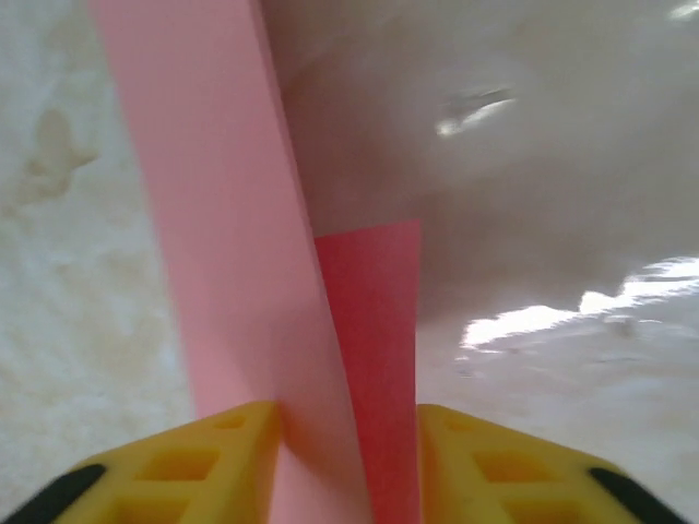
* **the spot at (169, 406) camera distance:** 20.7 cm.
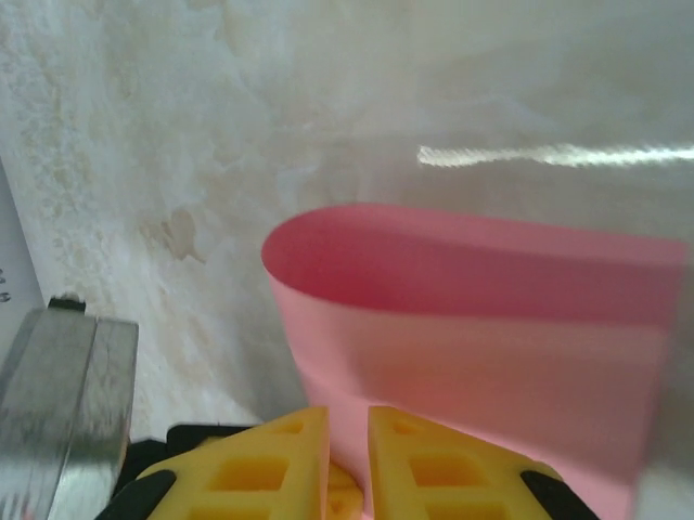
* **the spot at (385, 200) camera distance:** 11.3 cm.
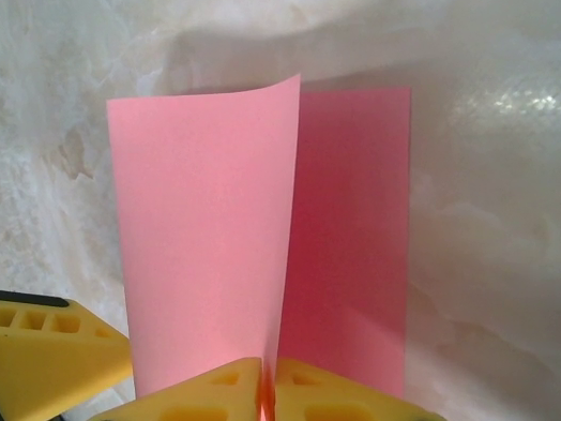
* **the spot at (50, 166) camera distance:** 25.5 cm.
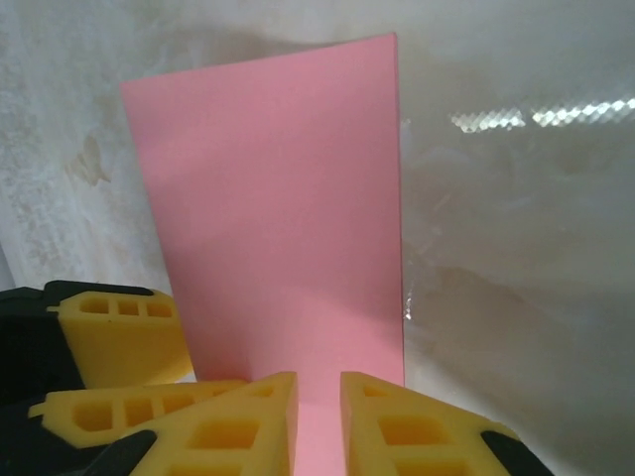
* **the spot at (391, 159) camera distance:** 8.8 cm.
